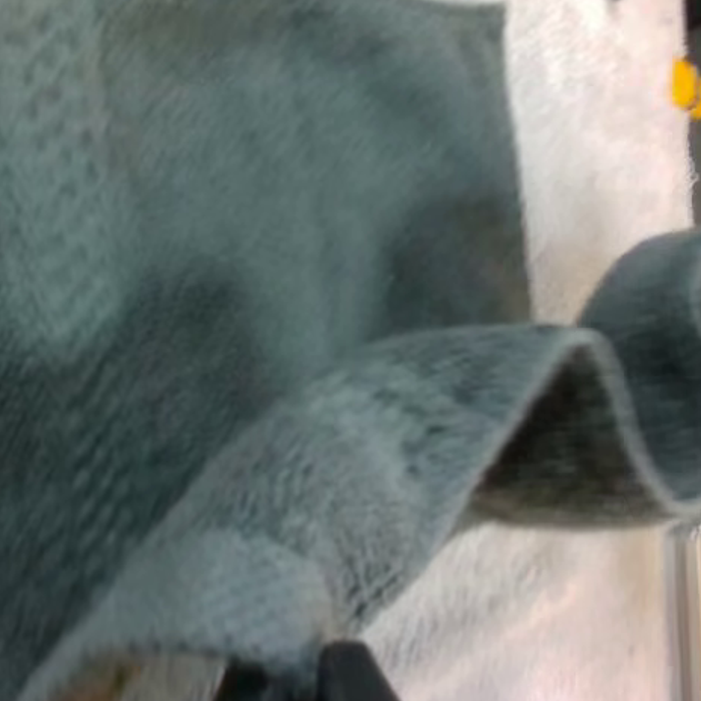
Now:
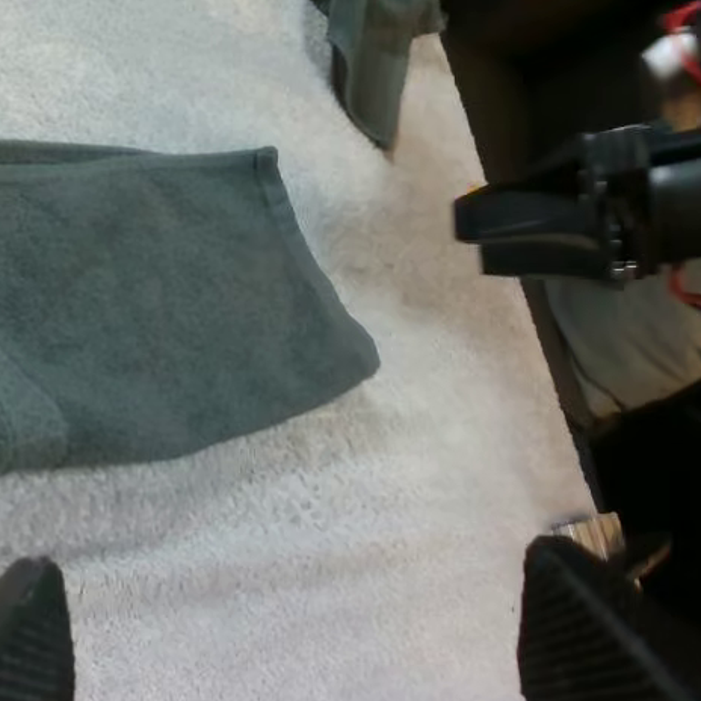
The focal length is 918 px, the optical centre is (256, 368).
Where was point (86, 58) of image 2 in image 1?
out of view
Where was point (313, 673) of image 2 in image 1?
out of view
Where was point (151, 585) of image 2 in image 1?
out of view
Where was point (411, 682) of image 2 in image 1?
out of view
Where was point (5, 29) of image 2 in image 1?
out of view
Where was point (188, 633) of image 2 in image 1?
out of view
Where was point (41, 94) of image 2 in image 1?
out of view
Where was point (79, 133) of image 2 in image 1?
out of view
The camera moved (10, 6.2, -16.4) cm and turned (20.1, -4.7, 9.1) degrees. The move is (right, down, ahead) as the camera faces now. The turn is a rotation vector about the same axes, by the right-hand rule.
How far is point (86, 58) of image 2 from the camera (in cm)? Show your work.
Match in image 1: out of view, so can't triangulate
Estimated depth ≈ 38.0 cm
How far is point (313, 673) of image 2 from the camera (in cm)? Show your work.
Match in image 1: out of view, so can't triangulate
Estimated depth ≈ 36.0 cm
